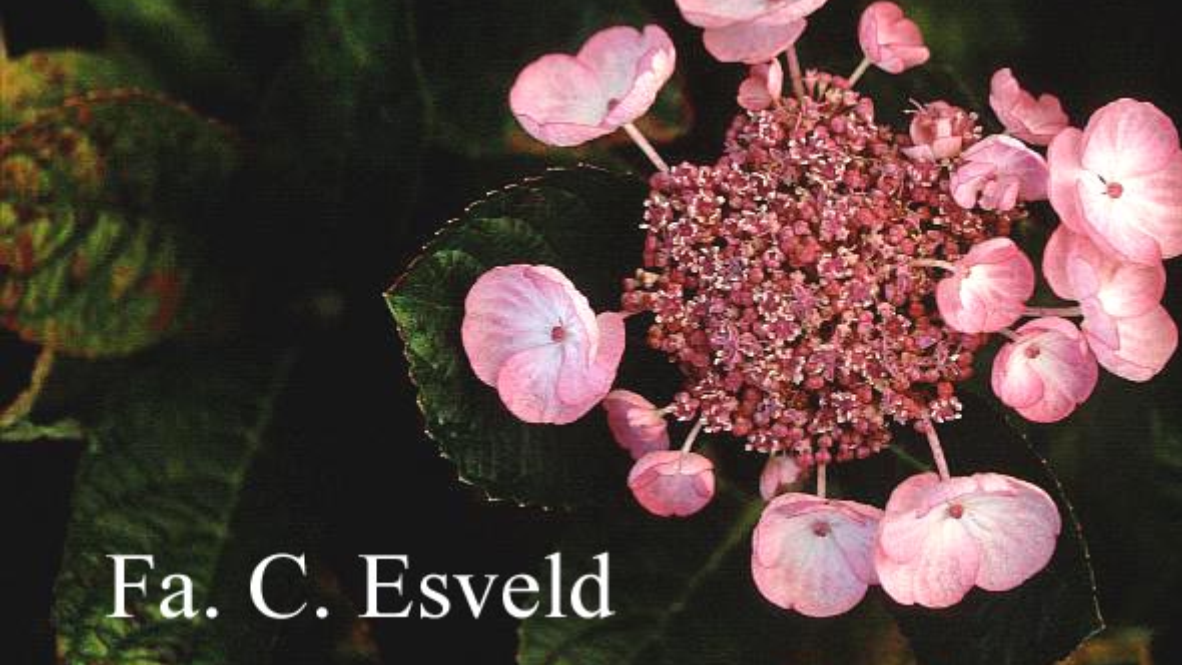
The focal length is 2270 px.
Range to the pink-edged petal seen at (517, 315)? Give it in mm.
443
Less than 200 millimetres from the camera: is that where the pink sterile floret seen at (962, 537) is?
No.
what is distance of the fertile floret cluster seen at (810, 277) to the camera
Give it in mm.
441
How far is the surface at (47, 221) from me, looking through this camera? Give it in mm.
514
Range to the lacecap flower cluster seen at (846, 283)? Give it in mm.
435
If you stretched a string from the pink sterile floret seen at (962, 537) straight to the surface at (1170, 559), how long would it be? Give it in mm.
140
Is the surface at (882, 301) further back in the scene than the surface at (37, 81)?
No.
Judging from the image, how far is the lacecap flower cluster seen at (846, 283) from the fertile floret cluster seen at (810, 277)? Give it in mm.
9
